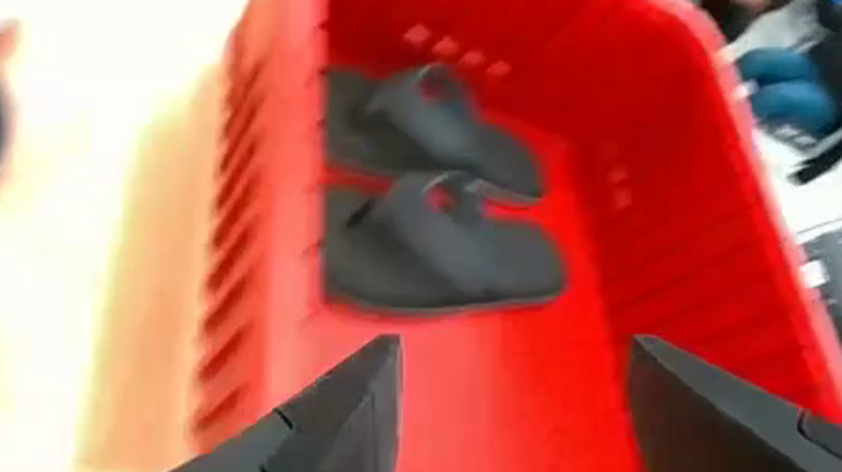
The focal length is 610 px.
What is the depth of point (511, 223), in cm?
58.3
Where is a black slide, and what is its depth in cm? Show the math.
Pixel: (421, 259)
Opposite edges: (444, 175), (444, 309)
Size in pixels = 309 - 175 = 134 px
True size ~ 11.6 cm
Depth = focal length * true size / size in pixels = 610 * 11.6 / 134 = 52.8 cm
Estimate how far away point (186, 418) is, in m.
0.376
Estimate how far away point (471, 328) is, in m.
0.530
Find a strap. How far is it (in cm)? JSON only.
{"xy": [421, 103], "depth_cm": 52.3}
